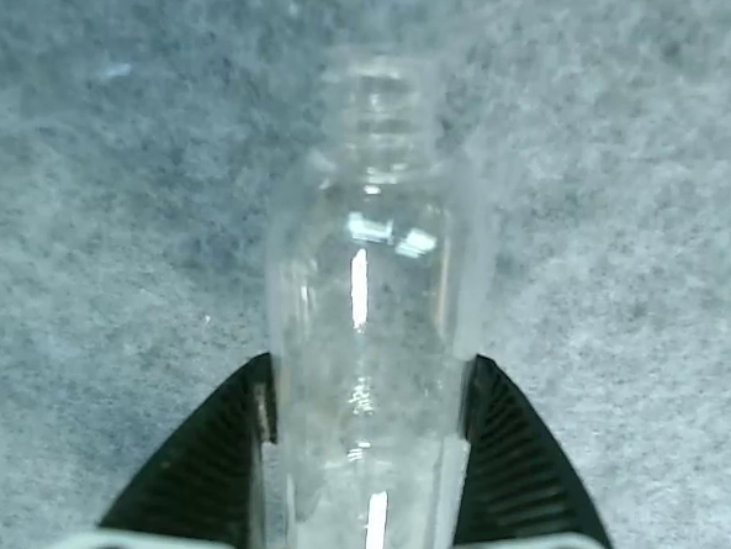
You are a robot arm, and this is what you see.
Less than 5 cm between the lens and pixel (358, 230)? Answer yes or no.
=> no
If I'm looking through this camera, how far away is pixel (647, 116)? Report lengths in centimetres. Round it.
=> 10 cm
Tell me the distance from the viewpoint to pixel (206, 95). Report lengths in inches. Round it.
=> 4 in
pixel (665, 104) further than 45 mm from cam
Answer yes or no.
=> yes
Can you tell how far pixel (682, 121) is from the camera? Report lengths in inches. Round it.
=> 4 in
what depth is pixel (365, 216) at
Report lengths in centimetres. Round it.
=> 11 cm
